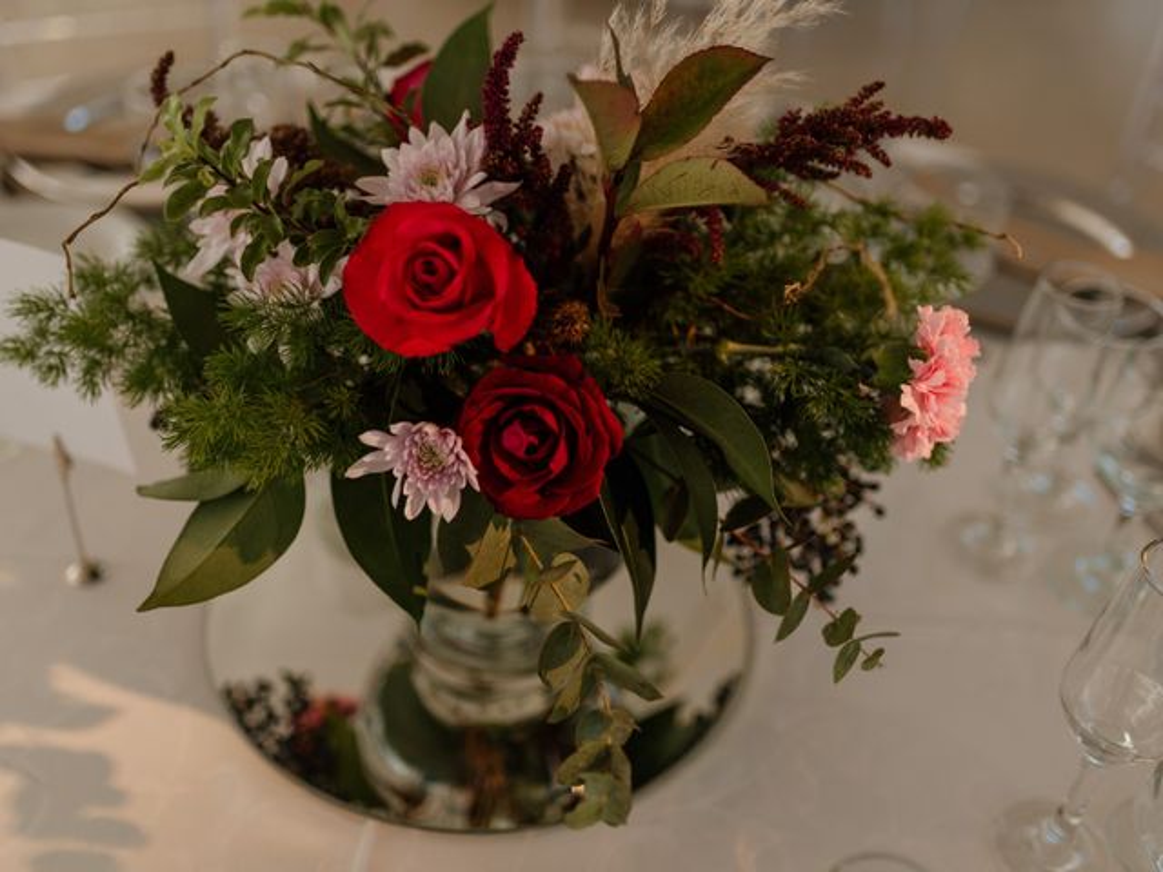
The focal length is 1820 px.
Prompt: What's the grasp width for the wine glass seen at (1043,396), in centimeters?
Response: 6.1 centimeters.

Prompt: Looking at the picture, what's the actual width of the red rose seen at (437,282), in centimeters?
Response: 7.7 centimeters.

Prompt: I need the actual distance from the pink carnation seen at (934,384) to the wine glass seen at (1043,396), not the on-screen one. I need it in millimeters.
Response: 325 millimeters.

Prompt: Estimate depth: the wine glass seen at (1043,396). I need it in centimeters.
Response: 107.7 centimeters.

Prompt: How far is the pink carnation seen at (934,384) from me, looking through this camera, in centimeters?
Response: 77.6 centimeters.

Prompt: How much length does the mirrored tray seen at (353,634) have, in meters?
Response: 0.300 meters.

